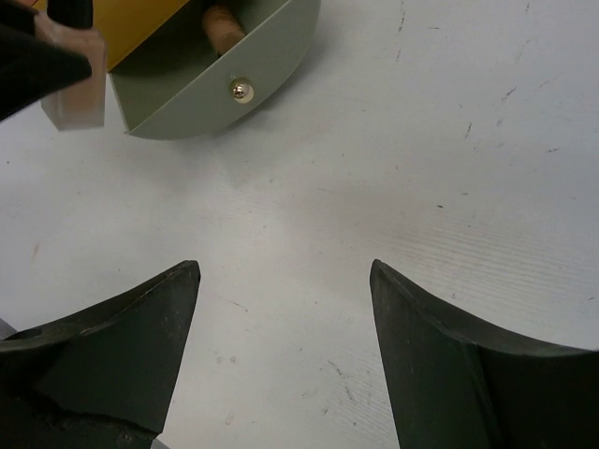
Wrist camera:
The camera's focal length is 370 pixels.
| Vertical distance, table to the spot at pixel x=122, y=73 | 3.2 inches. |
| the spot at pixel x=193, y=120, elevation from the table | 2.5 inches. |
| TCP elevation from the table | 7.1 inches. |
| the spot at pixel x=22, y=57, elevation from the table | 8.5 inches. |
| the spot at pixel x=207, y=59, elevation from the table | 0.8 inches. |
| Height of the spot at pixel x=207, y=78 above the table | 3.6 inches. |
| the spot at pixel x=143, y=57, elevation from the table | 2.4 inches. |
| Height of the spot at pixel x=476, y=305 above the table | 0.0 inches. |
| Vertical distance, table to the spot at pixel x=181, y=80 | 1.2 inches. |
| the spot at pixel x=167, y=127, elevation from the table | 3.0 inches. |
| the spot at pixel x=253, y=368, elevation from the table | 0.0 inches. |
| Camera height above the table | 12.4 inches. |
